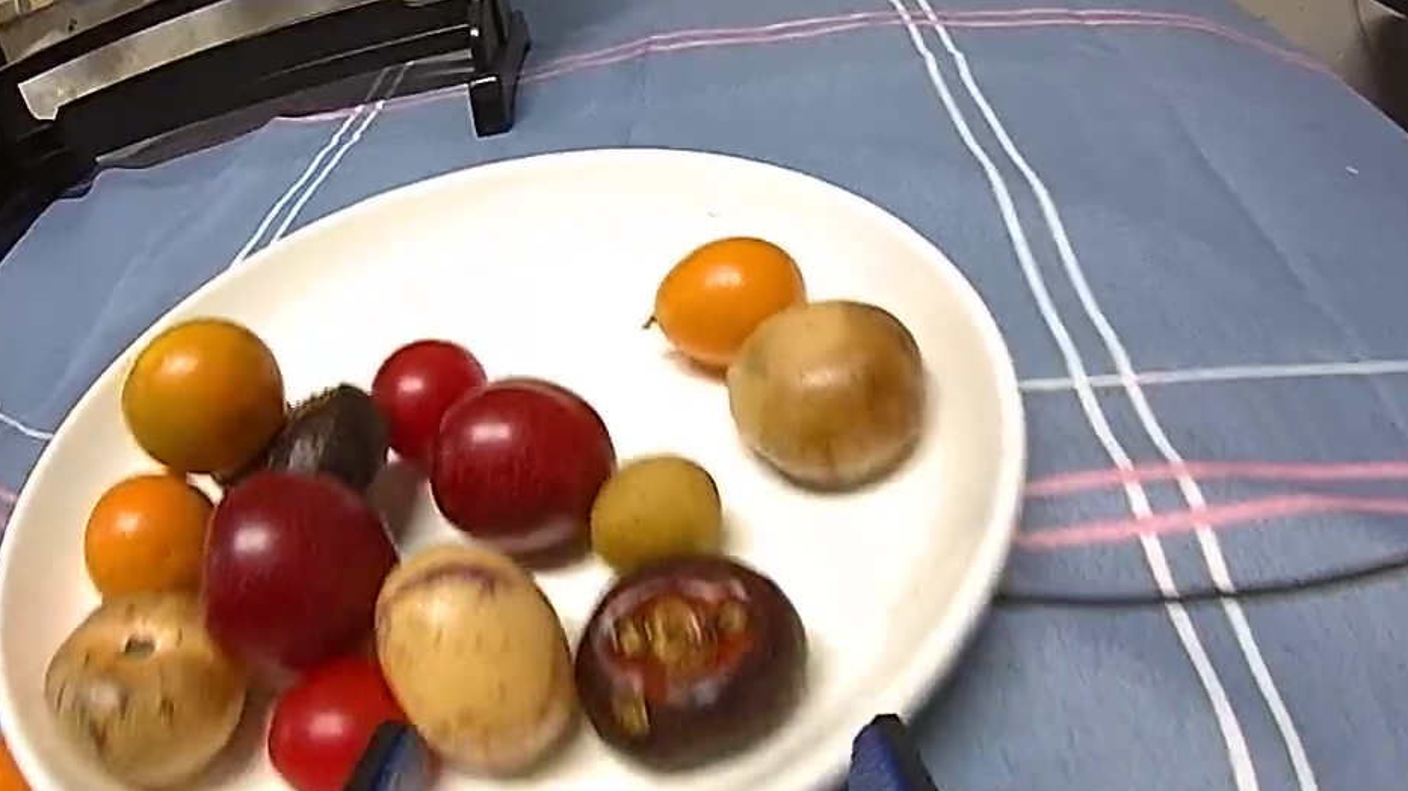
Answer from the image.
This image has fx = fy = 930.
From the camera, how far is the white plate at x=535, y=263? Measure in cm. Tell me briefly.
From the lens, the white plate at x=535, y=263 is about 29 cm away.

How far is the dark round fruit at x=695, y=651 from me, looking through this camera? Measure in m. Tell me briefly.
The dark round fruit at x=695, y=651 is at a depth of 0.16 m.

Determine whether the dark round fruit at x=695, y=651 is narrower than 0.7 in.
No

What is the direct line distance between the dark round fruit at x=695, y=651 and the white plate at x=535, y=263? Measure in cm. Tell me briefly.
The dark round fruit at x=695, y=651 and the white plate at x=535, y=263 are 17 cm apart.

